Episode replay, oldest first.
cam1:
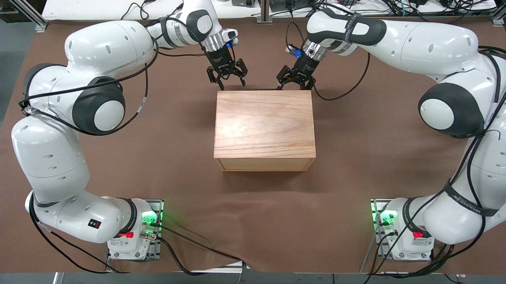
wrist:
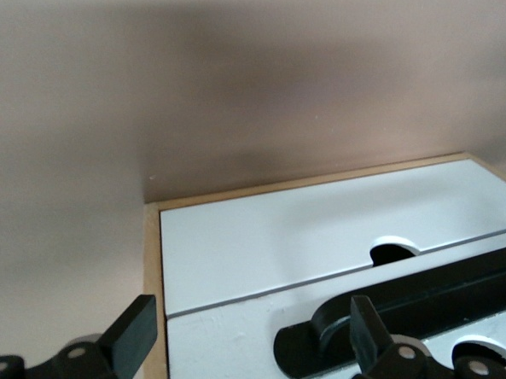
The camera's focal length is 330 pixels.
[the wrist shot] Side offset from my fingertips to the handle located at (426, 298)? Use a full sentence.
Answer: For the fingers to line up with the handle located at (426, 298), the hand should shift 93 mm right.
